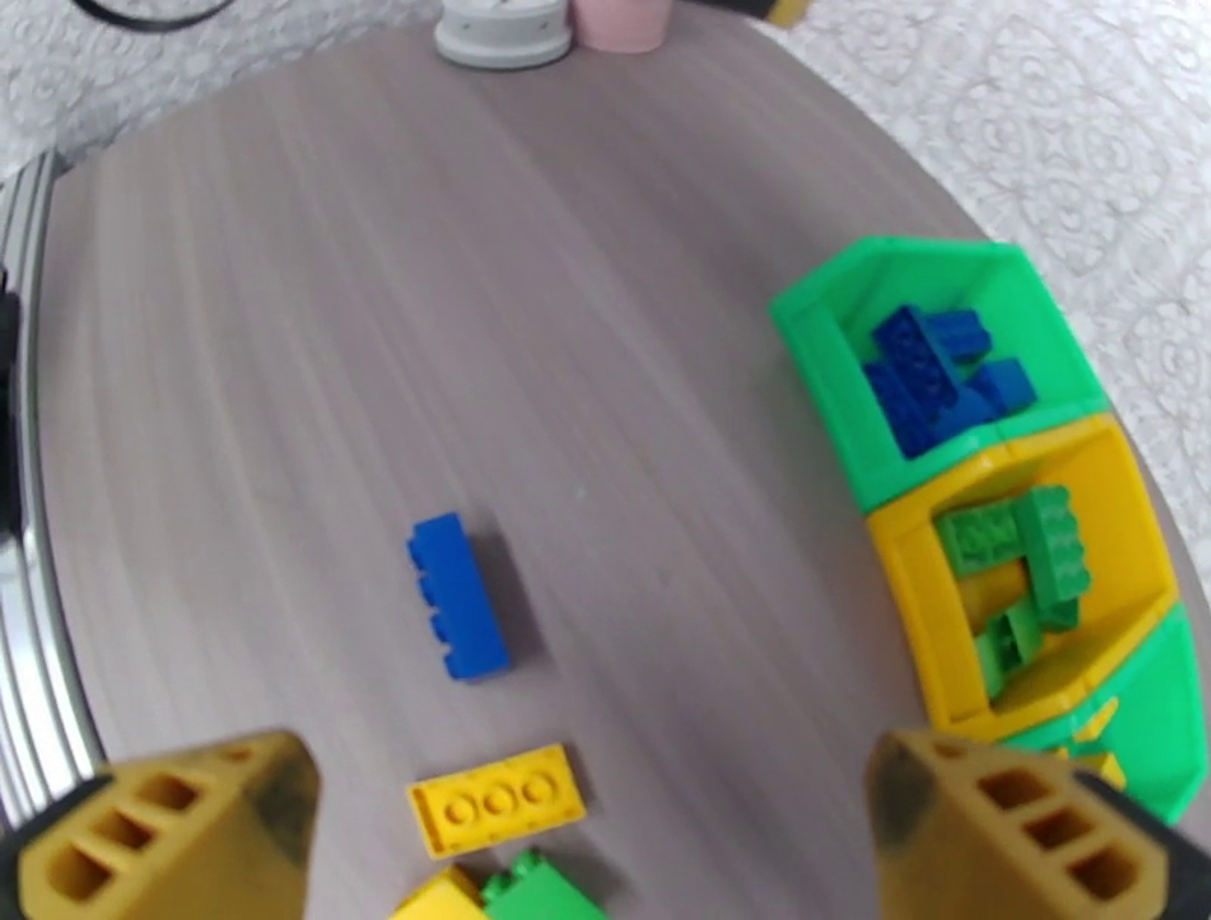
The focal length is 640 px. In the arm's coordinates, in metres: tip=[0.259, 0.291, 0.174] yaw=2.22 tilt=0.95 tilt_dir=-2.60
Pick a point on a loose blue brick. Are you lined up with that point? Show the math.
Loose blue brick: at (459, 595)
Where the gripper would land if lowered straight down: (552, 768)
Gap right in the image ~ -0.037 m
Gap up in the image ~ 0.064 m
Image right, in the arm's axes = (cos(yaw), sin(yaw)) = (cos(2.22), sin(2.22)) = (-0.605, 0.797)
Image up, in the arm's axes = (-sin(yaw), cos(yaw)) = (-0.797, -0.605)
Move = gap right * image right + gap up * image up = -0.037 * (-0.605, 0.797) + 0.064 * (-0.797, -0.605) = (-0.029, -0.068) m
Goal = tip + move = (0.259, 0.291) + (-0.029, -0.068) = (0.230, 0.223) m
Distance to move = sqrt((-0.029)**2 + (-0.068)**2) = 0.074 m
Lined up (within 0.02 m)? 0.074 >= 0.02, so no
